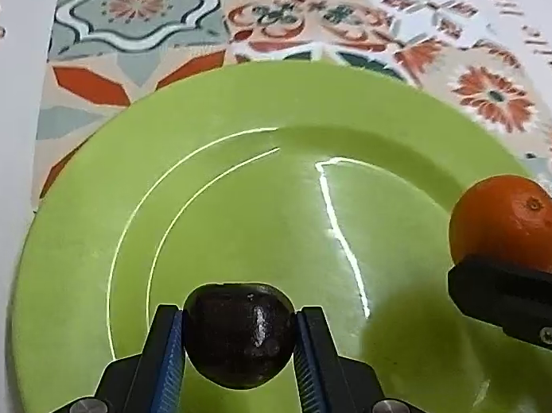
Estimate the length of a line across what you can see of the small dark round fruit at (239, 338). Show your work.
True size ≈ 2.7 cm
Opposite edges: (239, 283), (239, 391)
Apparent size = 391 - 283 = 108 px
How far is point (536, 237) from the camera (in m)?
0.121
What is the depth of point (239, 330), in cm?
11.0
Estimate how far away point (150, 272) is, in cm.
16.9
